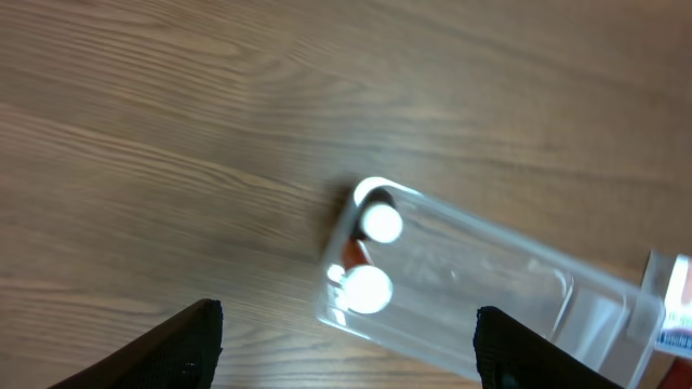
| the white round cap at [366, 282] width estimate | 34 millimeters |
